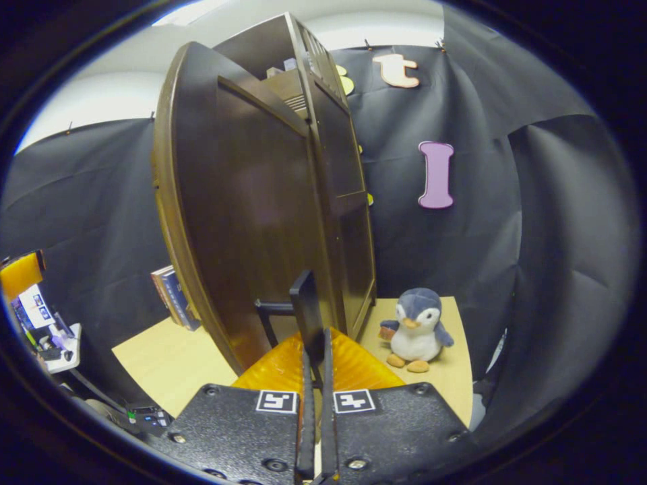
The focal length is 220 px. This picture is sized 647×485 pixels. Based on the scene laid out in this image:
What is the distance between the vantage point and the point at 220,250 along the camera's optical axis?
12.4 cm

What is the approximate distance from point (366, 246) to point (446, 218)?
1.376 ft

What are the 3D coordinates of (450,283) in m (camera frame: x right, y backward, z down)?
(0.546, -0.793, 0.194)

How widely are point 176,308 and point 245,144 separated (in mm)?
807

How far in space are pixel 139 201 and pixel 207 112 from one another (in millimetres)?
1290

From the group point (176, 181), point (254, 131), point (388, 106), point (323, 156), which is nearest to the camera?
point (176, 181)

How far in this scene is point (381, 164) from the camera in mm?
774

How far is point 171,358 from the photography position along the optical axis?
0.510 meters

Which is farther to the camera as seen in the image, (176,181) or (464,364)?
(464,364)

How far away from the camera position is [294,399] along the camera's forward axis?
6.1 centimetres

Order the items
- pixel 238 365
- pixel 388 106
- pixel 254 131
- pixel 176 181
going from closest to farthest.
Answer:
1. pixel 176 181
2. pixel 238 365
3. pixel 254 131
4. pixel 388 106

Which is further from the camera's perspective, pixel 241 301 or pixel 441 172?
pixel 441 172

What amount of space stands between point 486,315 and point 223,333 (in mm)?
1037

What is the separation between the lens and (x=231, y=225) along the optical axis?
0.135 meters

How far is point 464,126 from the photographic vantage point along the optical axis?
617 millimetres

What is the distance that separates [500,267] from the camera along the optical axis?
0.661 meters

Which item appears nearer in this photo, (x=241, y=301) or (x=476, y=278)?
(x=241, y=301)

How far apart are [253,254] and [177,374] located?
2.226 feet

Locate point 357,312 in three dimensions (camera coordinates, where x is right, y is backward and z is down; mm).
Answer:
(82, -485, 191)

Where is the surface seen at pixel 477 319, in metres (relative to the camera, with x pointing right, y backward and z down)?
(0.705, -0.734, 0.390)

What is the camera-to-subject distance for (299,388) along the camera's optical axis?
73mm

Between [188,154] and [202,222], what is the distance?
47 millimetres

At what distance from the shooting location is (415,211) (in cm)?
78.2
